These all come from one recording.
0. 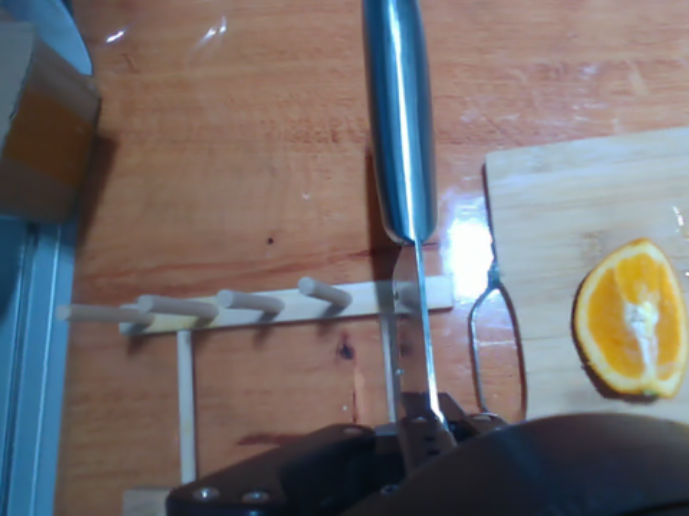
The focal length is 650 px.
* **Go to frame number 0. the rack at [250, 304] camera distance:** 33.5 cm
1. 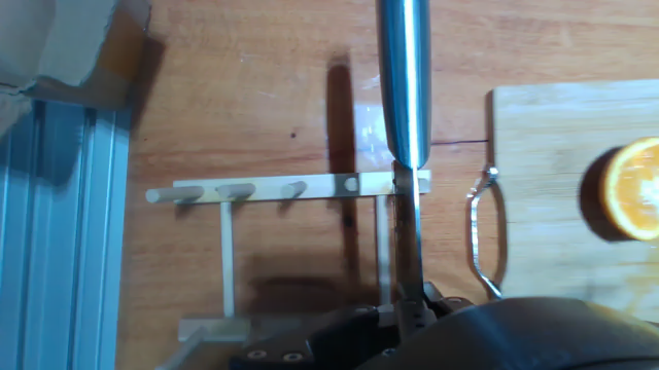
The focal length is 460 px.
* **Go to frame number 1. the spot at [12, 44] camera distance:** 28.9 cm
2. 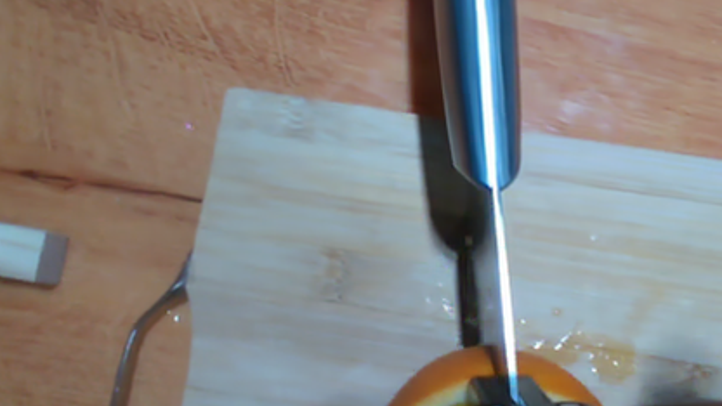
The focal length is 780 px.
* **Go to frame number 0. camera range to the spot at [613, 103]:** 39.9 cm
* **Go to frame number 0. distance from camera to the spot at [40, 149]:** 39.7 cm
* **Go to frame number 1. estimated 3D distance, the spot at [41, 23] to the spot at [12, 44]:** 2.2 cm
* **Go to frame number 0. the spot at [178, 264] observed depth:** 43.0 cm
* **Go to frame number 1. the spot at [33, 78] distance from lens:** 28.3 cm
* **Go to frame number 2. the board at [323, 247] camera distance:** 28.4 cm
